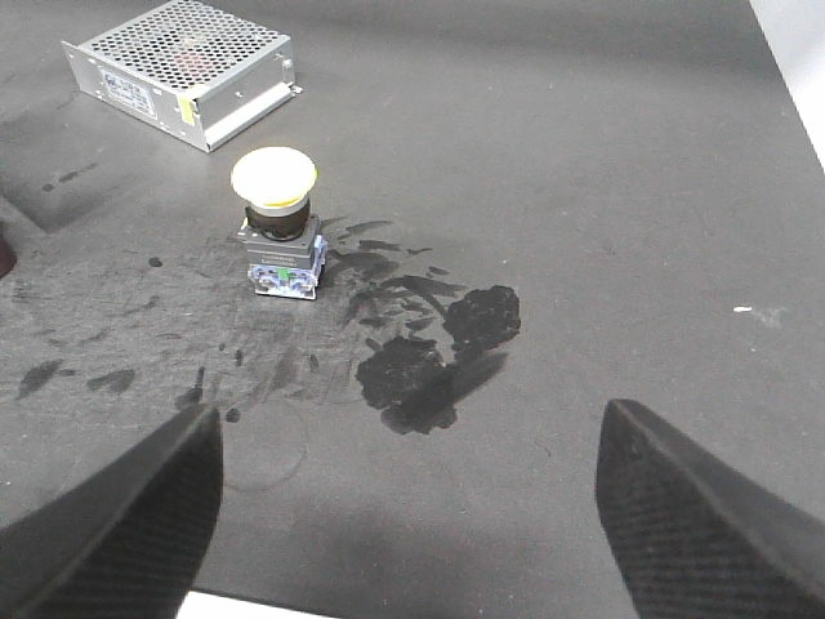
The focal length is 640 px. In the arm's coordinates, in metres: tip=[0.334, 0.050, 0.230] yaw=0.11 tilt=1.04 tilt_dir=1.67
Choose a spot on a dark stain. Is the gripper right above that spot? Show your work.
Dark stain: pixel (119, 381)
Going straight down, the gripper lands: below the image
Gap right in the image ≈ -0.133 m
Gap up in the image ≈ 0.105 m
Image right, in the arm's axes = (cos(yaw), sin(yaw)) = (cos(0.11), sin(0.11)) = (0.994, 0.110)
Image up, in the arm's axes = (-sin(yaw), cos(yaw)) = (-0.110, 0.994)
Move = gap right · image right + gap up · image up = -0.133 · (0.994, 0.110) + 0.105 · (-0.110, 0.994) = (-0.144, 0.090) m
Goal = tip + move = (0.334, 0.050) + (-0.144, 0.090) = (0.190, 0.140) m
Length of the move = √((-0.144)² + 0.090²) = 0.170 m
Lined up (within 0.02 m)? 0.170 ≥ 0.02, so no
